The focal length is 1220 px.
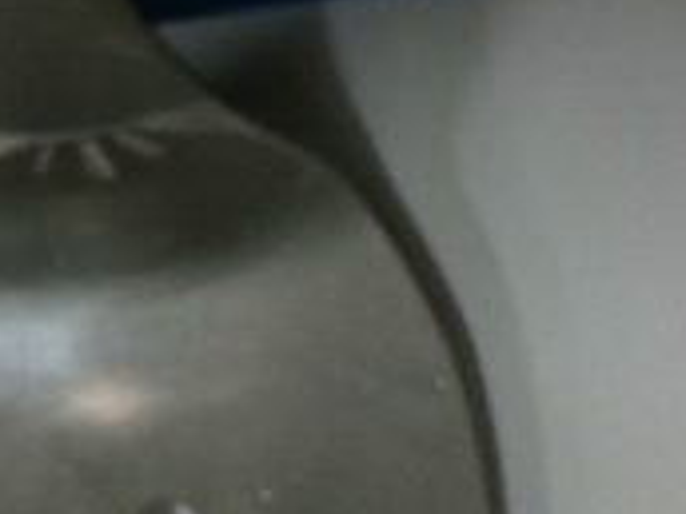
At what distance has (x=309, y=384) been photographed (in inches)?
3.12

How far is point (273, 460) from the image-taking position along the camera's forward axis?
0.265 ft

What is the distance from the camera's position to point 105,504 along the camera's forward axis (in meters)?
0.082

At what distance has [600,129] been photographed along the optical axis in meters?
0.078

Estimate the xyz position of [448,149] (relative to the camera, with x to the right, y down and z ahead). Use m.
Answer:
(0.007, -0.007, 0.078)

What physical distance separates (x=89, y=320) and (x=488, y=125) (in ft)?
0.093

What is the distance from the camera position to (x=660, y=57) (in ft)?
0.250

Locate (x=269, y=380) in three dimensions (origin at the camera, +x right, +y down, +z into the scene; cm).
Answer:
(-0.5, 0.8, 7.9)

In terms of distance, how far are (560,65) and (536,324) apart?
0.017 m

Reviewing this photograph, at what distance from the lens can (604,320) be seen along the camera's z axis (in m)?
0.081

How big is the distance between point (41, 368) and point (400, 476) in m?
0.024

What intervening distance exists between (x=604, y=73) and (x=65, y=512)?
0.045 metres

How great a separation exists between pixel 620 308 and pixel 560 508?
1.5cm

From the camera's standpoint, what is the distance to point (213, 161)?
74 millimetres

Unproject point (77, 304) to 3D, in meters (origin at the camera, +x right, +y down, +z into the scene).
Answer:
(-0.017, 0.003, 0.077)

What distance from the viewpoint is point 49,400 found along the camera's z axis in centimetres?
7.9

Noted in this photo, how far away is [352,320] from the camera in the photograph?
7.8cm
